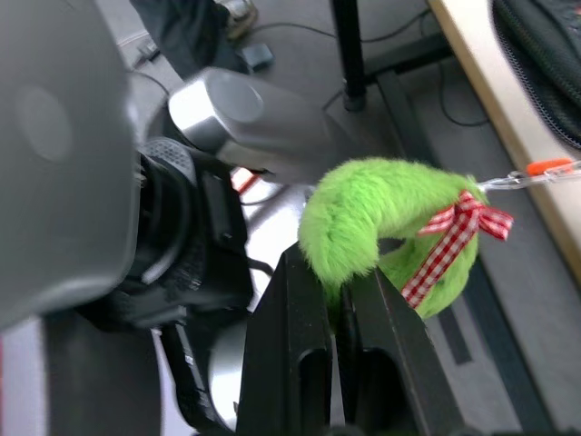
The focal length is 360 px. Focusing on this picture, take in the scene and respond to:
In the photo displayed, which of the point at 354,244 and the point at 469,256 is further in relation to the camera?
the point at 469,256

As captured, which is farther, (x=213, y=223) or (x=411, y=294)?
(x=213, y=223)

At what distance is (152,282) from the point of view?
0.546 ft

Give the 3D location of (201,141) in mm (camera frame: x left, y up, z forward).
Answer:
(72, 63, 292)

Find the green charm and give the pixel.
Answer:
(386, 231)

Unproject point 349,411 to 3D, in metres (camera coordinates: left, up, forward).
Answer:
(-0.012, -0.037, 0.068)

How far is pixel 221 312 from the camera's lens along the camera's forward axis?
0.173 metres

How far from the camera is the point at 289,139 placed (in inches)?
13.76

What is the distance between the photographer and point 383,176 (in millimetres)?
89

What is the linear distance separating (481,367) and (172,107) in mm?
819

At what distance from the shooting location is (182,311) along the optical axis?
0.570ft

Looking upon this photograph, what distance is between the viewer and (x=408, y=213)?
91 millimetres

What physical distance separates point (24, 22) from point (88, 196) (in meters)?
0.049

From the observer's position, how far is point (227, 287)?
0.182m

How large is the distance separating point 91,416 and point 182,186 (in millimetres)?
104

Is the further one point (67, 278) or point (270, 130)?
point (270, 130)

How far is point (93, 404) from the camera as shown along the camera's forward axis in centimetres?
14.1

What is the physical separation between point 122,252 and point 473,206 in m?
0.112
